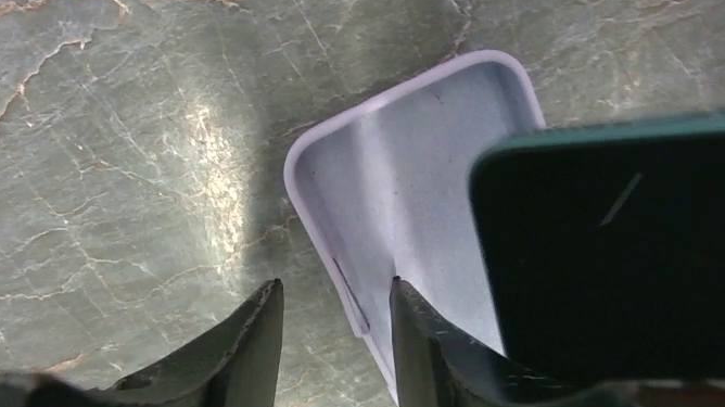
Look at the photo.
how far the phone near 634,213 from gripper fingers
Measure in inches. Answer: Roughly 3.7 inches.
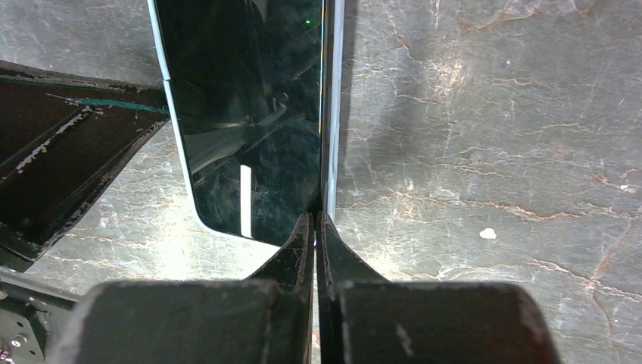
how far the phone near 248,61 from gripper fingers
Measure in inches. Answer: Roughly 2.9 inches.
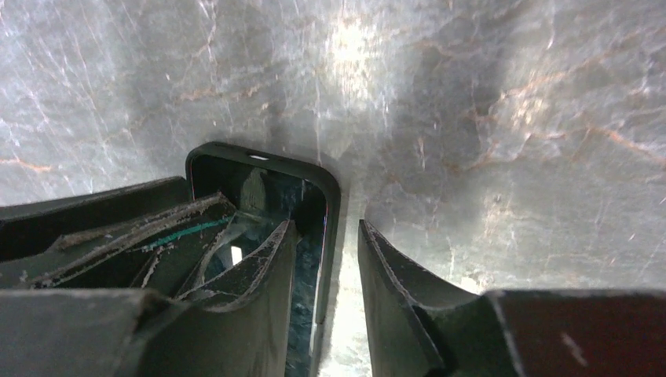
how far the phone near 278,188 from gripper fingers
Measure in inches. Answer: Roughly 1.1 inches.
